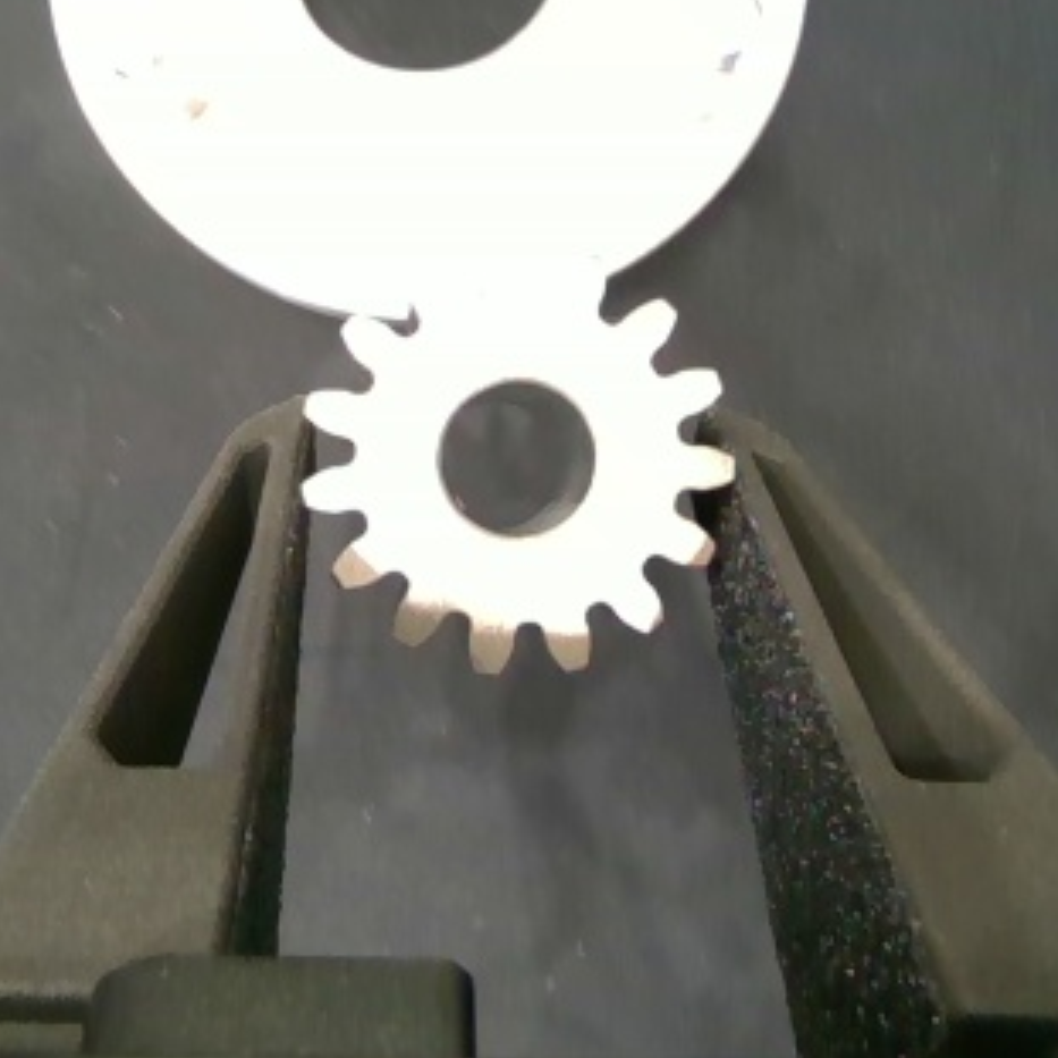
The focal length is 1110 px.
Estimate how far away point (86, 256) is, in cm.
20.9
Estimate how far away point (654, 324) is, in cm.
10.5
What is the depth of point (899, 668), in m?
0.09
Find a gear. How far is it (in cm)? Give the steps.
Pixel: (511, 580)
Endpoints: (324, 513), (724, 453)
Span in pixels = √((724 - 324)² + (513 - 453)²) = 404 px
Physical span ≈ 3.9 cm
Distance from the camera = focal length · physical span / span in pixels = 1110 · 3.9 / 404 = 10.7 cm
